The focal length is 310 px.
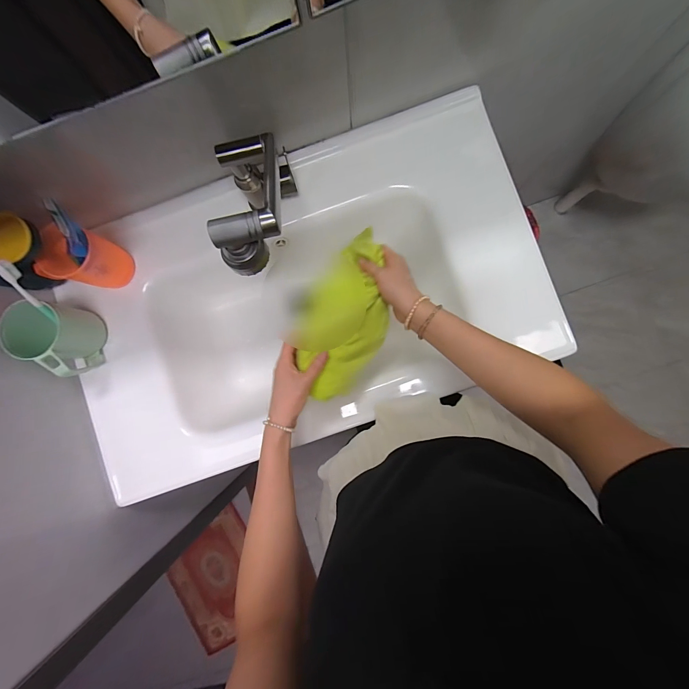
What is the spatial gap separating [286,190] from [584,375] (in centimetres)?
163.2

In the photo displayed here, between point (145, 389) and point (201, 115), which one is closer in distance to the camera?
point (201, 115)

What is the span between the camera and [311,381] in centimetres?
41.0

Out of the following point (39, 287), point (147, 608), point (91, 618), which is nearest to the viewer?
point (91, 618)

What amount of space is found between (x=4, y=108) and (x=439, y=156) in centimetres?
89.8

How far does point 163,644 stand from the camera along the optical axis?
5.078 ft

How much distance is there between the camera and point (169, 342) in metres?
0.58

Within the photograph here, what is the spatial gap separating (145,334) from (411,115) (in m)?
0.60

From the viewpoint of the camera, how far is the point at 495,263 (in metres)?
0.56

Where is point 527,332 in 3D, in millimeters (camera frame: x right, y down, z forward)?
(318, -22, 544)

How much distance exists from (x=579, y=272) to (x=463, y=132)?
1.23 m

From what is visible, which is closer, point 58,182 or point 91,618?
point 91,618

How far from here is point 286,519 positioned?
360 mm

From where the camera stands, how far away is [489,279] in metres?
0.57

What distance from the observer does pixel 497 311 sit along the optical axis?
57.8 centimetres

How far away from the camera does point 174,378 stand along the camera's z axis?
569 mm

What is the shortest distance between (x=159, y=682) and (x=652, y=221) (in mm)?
2986

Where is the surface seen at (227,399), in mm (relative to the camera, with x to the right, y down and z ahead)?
(-221, 104, 592)

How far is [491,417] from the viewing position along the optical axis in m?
0.42

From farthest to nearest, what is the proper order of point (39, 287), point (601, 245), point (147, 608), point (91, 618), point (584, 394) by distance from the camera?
1. point (147, 608)
2. point (601, 245)
3. point (39, 287)
4. point (91, 618)
5. point (584, 394)

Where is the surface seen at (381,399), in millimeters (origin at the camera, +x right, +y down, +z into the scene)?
(60, 89, 505)

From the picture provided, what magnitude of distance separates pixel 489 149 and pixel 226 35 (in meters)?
0.49

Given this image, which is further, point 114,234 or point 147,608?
point 147,608
